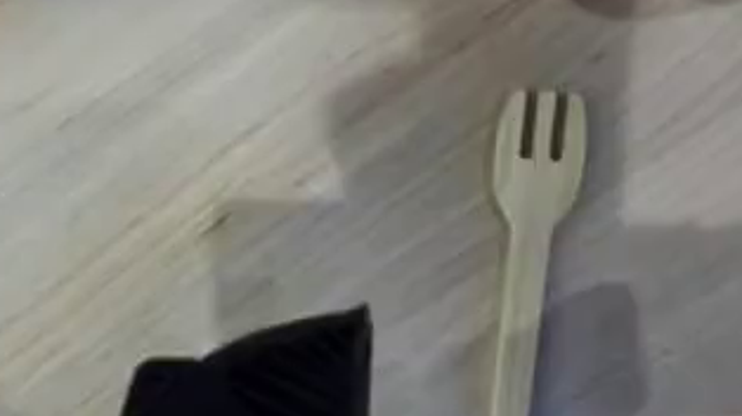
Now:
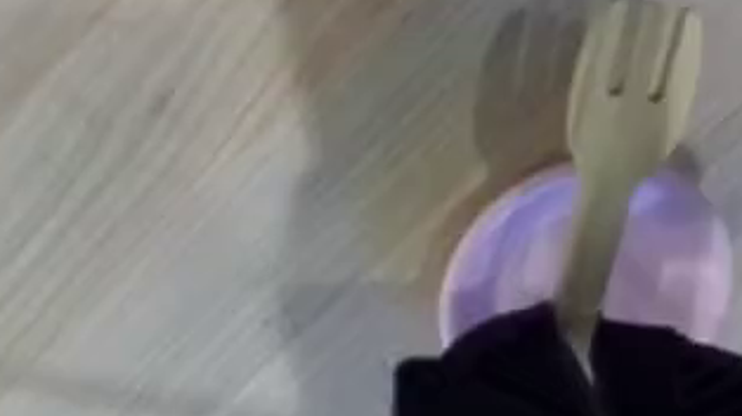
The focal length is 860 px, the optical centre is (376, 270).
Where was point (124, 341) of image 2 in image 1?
out of view
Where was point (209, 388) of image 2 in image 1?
out of view
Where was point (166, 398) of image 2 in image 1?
out of view
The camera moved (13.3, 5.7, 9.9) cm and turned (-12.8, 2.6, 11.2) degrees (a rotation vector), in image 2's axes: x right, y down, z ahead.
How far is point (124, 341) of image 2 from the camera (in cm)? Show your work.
Match in image 1: out of view, so can't triangulate
Depth ≈ 22.8 cm
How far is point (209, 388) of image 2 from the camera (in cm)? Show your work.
Match in image 1: out of view, so can't triangulate
Depth ≈ 23.7 cm
